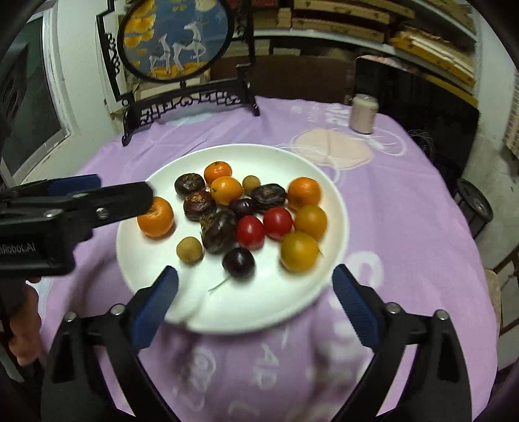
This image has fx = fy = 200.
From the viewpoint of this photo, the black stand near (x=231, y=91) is 19 inches away.
